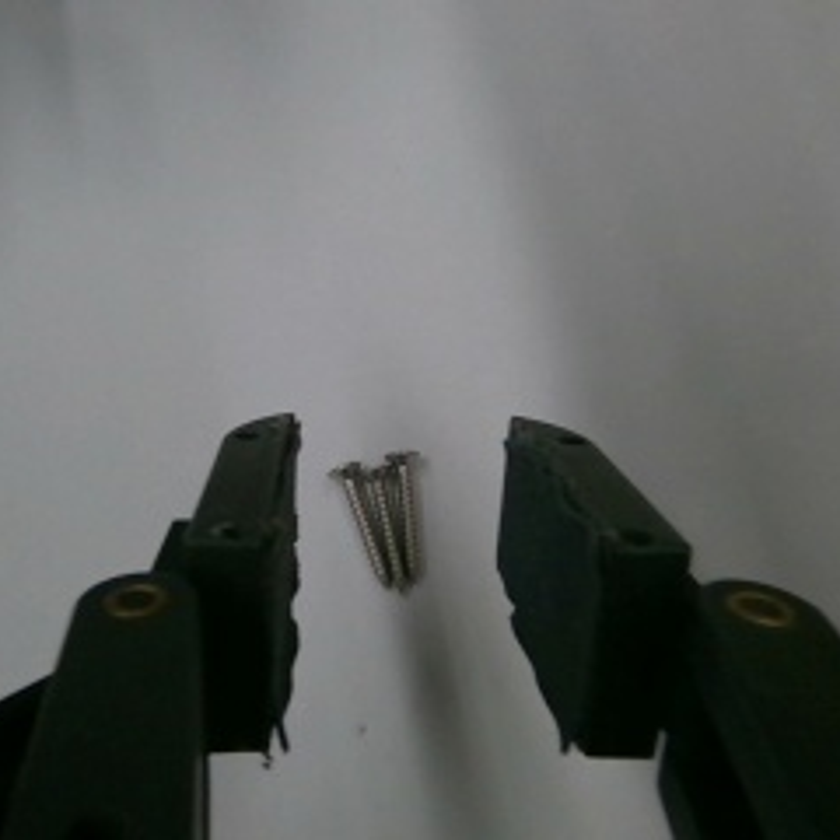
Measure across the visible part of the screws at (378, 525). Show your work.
Physical size ≈ 2.2 cm
Edges: (376, 467), (380, 579)
Apparent size = sqrt((380 - 376)^2 + (579 - 467)^2) = 112 px
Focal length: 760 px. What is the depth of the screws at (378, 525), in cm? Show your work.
Depth = focal length * physical size / apparent size = 760 * 2.2 / 112 = 14.9 cm
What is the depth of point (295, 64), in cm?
18.5
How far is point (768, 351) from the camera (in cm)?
14.9
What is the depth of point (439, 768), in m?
0.14
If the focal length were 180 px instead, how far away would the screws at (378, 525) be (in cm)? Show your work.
Depth = focal length * physical size / apparent size = 180 * 2.2 / 112 = 3.5 cm
